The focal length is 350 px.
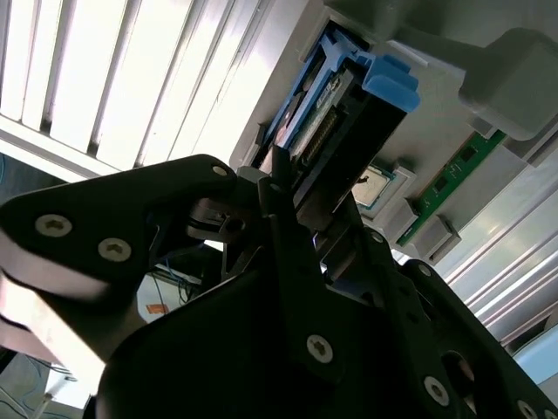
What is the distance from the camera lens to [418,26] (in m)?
0.225

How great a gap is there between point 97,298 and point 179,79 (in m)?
0.225

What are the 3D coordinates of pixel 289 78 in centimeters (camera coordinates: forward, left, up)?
(24.5, -0.8, 9.2)

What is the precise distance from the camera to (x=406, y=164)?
0.894 feet

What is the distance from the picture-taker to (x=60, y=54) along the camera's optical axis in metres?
0.251

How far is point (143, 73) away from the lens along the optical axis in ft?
0.837

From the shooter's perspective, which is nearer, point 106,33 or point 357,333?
point 357,333

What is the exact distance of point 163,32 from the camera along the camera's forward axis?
239 millimetres

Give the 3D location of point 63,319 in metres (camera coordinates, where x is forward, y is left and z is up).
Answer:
(0.065, 0.041, -0.021)

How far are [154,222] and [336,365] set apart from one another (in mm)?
56

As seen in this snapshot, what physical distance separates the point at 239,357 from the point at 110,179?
0.054m

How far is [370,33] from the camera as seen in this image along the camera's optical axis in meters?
0.212

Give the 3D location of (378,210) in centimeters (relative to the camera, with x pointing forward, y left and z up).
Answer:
(28.9, -8.4, -0.3)

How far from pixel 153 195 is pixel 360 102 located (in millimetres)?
69

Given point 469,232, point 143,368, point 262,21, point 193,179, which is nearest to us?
point 143,368

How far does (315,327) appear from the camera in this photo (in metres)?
0.070

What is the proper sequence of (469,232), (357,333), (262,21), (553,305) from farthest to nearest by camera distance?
(553,305) → (469,232) → (262,21) → (357,333)

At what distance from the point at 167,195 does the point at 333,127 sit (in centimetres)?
6.2

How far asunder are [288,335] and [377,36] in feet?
0.725

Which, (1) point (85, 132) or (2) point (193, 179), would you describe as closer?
(2) point (193, 179)

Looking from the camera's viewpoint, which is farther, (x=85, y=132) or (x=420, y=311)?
(x=85, y=132)

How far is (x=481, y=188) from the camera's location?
0.284 metres

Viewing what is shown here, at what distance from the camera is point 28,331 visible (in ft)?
0.244
